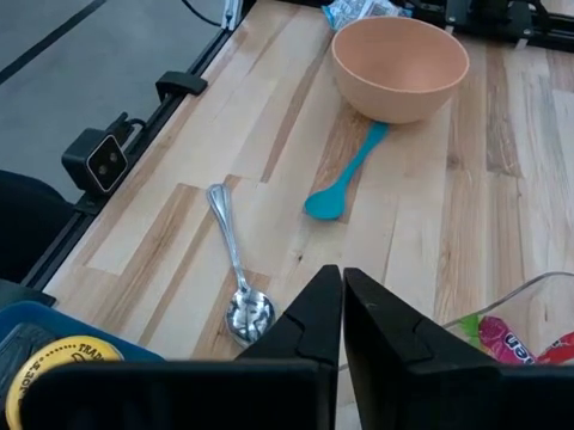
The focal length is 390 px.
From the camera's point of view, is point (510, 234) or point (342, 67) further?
point (342, 67)

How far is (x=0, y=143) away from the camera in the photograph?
65.34 inches

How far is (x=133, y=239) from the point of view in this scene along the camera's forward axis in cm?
36.2

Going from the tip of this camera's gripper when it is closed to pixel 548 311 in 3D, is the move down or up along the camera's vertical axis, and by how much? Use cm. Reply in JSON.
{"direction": "down", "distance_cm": 3.7}

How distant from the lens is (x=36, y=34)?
7.114 feet

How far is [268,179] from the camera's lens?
1.328 ft

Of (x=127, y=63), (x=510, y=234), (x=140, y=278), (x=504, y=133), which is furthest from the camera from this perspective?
(x=127, y=63)

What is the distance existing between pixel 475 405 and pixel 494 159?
449mm

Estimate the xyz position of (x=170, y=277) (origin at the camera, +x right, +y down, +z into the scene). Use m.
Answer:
(-0.100, 0.054, 0.338)

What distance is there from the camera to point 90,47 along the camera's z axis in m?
2.093

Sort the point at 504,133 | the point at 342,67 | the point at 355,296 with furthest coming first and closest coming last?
the point at 504,133
the point at 342,67
the point at 355,296

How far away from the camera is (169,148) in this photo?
431mm

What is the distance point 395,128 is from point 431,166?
0.068 meters

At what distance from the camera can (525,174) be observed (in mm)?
410

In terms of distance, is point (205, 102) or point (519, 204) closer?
point (519, 204)

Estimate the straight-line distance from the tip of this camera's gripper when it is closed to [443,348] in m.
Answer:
0.049

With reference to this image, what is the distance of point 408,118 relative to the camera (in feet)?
1.379

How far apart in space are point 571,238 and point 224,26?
1.718 ft

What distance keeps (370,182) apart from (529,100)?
268 millimetres

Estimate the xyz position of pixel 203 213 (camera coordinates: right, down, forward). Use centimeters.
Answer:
(-8.0, -0.2, 37.9)

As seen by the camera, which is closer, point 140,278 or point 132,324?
point 132,324

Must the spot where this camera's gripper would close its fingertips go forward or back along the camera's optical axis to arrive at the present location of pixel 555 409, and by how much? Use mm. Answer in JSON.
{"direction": "back", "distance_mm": 74}

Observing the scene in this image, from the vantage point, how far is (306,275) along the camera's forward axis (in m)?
0.339

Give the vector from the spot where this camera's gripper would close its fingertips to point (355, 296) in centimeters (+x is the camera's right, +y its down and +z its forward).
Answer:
(-0.1, -0.2, -2.6)

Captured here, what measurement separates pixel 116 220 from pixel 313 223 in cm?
18.7

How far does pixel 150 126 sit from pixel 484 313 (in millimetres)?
393

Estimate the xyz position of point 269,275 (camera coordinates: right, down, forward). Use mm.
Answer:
(-15, 53, 340)
